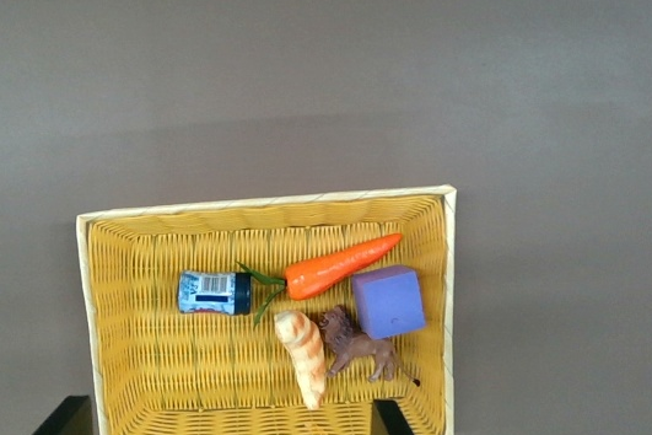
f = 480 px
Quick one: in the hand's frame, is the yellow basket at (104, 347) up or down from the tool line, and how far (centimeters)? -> 9.9 cm down
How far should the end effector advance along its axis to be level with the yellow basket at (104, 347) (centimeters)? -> ~34.0 cm
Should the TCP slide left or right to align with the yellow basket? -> left
